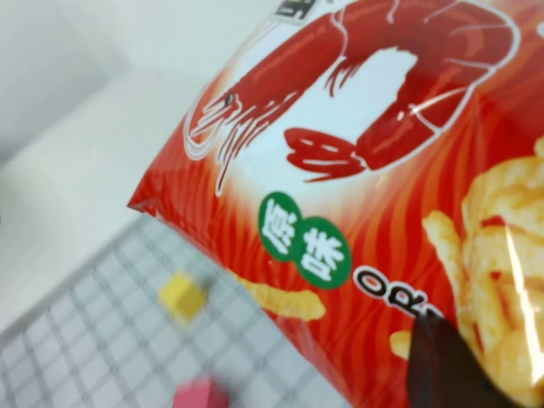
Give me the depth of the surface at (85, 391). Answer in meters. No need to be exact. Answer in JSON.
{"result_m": 0.57}
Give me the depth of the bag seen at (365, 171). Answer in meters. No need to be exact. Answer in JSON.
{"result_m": 0.12}
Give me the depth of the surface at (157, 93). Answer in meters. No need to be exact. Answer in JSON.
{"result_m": 1.08}
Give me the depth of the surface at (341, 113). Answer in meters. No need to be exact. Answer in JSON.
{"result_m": 0.13}
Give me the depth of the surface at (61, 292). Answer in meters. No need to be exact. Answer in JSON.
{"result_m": 0.72}
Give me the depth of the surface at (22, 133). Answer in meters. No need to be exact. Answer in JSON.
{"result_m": 1.29}
